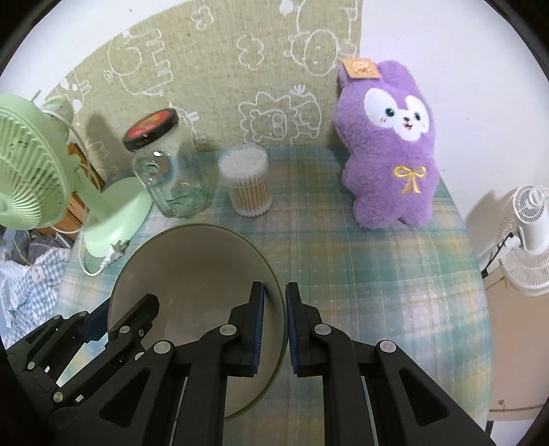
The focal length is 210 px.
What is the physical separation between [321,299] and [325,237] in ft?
0.244

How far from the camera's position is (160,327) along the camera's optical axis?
143 mm

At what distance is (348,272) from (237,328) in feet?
0.559

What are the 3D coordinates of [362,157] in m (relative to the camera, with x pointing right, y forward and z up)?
(0.099, 0.210, 0.087)

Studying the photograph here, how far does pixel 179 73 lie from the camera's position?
0.217 m

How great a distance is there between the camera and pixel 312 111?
0.901 ft

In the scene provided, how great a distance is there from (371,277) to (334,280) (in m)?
0.043

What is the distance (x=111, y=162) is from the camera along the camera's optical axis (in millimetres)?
349

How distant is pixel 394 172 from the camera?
0.193m

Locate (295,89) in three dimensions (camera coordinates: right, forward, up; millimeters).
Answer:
(31, 245, 206)

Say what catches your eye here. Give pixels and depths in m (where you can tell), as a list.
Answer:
- white fan [528, 237]
- purple plush rabbit [391, 148]: 0.184 m

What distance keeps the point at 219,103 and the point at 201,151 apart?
102mm

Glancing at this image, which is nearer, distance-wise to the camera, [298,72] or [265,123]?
[298,72]

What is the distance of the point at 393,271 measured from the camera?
0.212 meters

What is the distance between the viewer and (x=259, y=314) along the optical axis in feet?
0.301

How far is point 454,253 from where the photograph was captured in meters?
0.208

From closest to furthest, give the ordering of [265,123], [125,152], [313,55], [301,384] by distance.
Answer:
1. [301,384]
2. [313,55]
3. [265,123]
4. [125,152]

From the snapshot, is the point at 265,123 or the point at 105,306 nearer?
the point at 105,306
